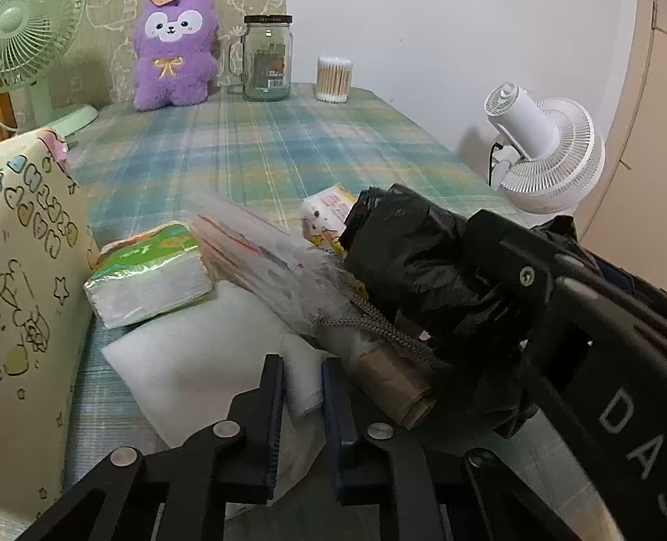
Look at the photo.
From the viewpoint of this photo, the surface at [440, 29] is 20.7 inches away.
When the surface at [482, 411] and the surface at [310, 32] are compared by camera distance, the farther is the surface at [310, 32].
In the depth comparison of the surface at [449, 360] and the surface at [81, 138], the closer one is the surface at [449, 360].
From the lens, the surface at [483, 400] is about 4.0 inches away.
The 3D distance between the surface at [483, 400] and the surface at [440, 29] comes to 27.7 inches.
